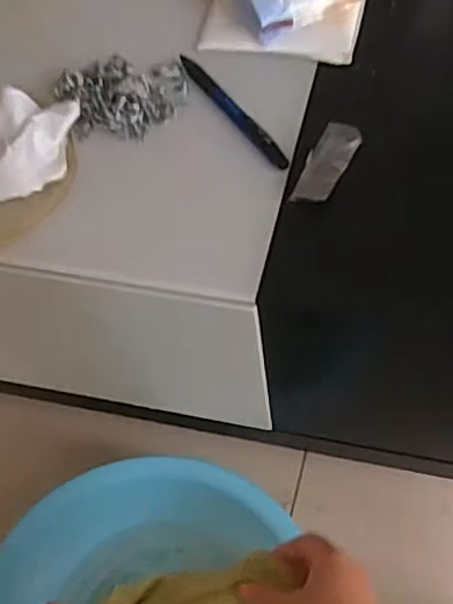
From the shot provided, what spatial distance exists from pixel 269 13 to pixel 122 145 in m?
0.149

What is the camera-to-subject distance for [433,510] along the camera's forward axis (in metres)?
0.761

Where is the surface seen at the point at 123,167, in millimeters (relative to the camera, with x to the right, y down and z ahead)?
(-76, -97, 535)

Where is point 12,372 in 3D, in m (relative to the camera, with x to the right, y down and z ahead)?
(-0.217, 0.075, 0.691)

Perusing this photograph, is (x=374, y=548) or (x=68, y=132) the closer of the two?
(x=68, y=132)

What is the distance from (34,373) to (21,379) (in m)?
0.018

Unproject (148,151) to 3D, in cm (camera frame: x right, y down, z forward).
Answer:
(-5.7, -10.9, 53.7)

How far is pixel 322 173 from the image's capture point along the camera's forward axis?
1.589 feet

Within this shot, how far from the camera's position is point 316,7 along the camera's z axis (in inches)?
21.82

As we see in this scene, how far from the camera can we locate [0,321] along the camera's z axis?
0.675 metres

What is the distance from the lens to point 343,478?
797 mm

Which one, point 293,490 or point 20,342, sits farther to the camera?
point 293,490

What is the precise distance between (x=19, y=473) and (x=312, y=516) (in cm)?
41.2

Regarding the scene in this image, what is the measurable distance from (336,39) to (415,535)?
53.5 centimetres

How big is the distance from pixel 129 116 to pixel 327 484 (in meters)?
0.483

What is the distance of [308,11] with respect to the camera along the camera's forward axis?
0.555 metres

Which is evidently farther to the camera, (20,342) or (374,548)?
(374,548)

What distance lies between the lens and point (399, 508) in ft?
2.531

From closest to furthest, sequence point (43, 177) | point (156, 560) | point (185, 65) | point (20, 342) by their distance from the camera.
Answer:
point (43, 177), point (185, 65), point (20, 342), point (156, 560)

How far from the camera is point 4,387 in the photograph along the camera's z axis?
28.28 inches

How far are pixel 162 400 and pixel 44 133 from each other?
0.278 metres

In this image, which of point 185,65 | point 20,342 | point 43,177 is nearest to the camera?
point 43,177

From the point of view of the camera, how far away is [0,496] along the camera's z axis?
92.1 centimetres
